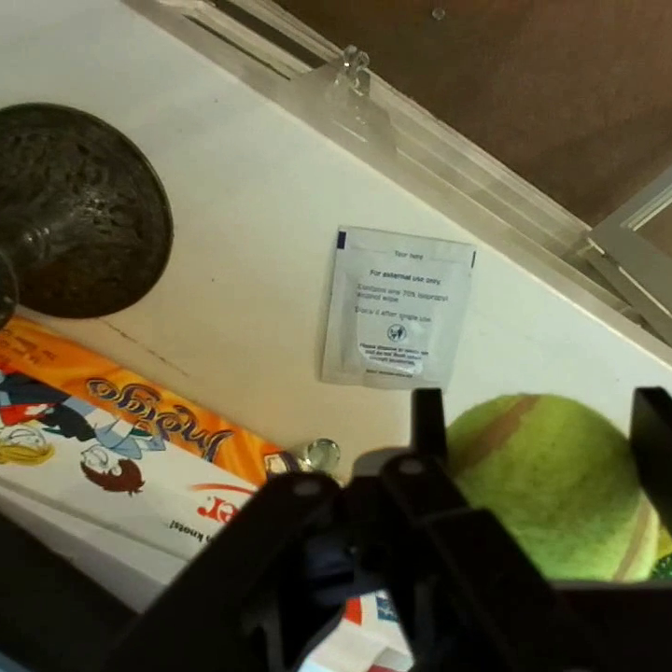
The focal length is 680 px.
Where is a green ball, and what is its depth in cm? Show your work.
Position in the image: (539, 458)
Endpoints: (481, 405), (649, 569)
Size in the image = sqrt((649 - 481)**2 + (569 - 405)**2) = 235 px
Physical size ~ 5.4 cm
Depth = focal length * physical size / size in the image = 680 * 5.4 / 235 = 15.6 cm
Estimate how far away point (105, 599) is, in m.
0.231
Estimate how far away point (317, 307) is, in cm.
32.1
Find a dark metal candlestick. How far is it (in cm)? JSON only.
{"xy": [50, 244], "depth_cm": 26.4}
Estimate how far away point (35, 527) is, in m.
0.221
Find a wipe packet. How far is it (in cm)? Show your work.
Position in the image: (402, 273)
Endpoints: (389, 388), (408, 235)
Size in the image = sqrt((408 - 389)**2 + (388 - 235)**2) = 154 px
Physical size ~ 7.7 cm
Depth = focal length * physical size / size in the image = 680 * 7.7 / 154 = 34.0 cm
